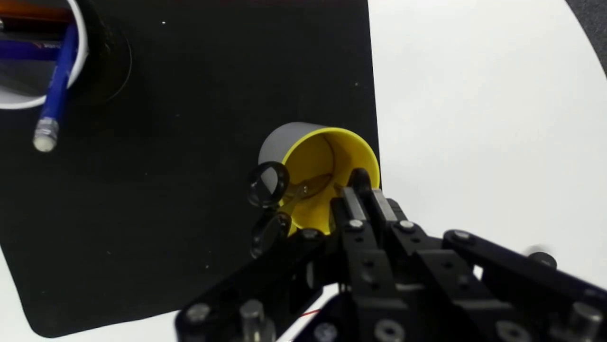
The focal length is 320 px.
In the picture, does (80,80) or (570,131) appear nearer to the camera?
(80,80)

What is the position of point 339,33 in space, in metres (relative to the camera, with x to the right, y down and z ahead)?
(0.040, -0.134, 0.318)

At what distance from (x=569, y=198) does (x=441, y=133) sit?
21.5cm

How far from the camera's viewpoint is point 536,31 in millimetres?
364

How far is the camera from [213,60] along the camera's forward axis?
0.299 metres

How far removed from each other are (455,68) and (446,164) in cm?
10.6

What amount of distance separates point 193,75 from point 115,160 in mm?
106

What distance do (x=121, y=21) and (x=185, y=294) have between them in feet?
0.871

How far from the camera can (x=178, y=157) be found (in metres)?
0.309

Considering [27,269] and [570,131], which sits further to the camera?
[570,131]

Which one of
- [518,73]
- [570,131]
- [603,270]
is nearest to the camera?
[518,73]

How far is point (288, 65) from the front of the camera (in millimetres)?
314

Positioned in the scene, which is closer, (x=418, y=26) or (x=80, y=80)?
(x=80, y=80)

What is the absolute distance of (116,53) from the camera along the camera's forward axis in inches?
10.07

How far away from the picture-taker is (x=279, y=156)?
24.5 cm

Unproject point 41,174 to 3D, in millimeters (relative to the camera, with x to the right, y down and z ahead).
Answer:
(-228, 4, 288)

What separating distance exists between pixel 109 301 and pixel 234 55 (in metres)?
0.270

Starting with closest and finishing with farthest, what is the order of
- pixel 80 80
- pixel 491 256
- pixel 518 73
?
1. pixel 491 256
2. pixel 80 80
3. pixel 518 73

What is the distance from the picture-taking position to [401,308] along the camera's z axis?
0.251ft

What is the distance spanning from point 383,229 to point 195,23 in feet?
0.836

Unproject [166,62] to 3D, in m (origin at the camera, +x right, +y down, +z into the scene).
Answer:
(-0.119, -0.096, 0.291)

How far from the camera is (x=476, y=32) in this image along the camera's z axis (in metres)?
0.349

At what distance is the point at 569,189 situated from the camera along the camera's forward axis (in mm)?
420
